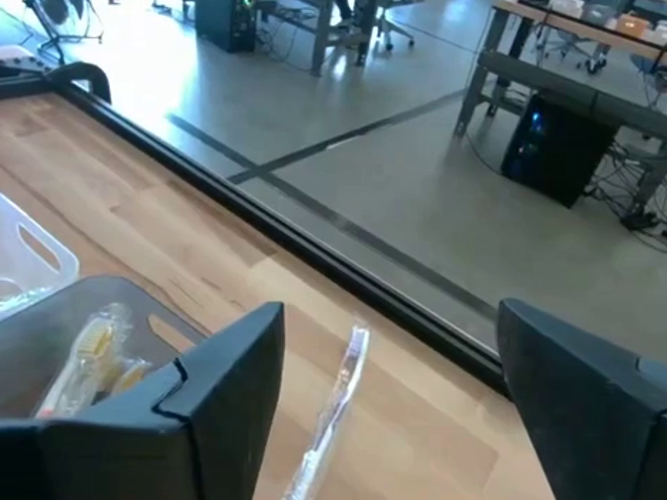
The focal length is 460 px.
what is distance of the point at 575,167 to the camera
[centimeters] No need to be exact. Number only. 239
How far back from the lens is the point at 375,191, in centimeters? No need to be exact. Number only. 226
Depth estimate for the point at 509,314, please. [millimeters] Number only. 98
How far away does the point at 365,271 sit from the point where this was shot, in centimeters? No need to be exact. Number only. 47
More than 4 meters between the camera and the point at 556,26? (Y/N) N.
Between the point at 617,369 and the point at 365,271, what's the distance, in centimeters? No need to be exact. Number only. 40
